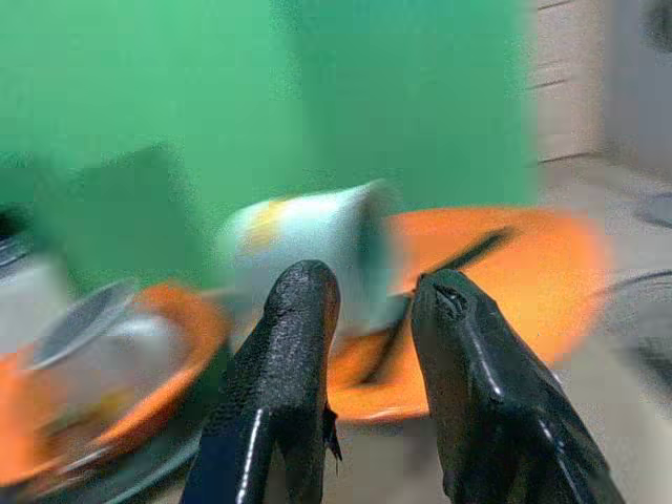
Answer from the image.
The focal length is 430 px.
closest between the spot at (465, 368) and the spot at (70, 454) ... spot at (465, 368)
the spot at (359, 390) depth (from camera) (millimetres) ... 194
the spot at (280, 251) camera depth (millimetres) ... 219
estimated depth of the spot at (87, 392) (millimetres) ... 260
distance from camera to the spot at (352, 204) (millimetres) ... 224
camera-to-spot at (166, 145) distance (millimetres) ... 439
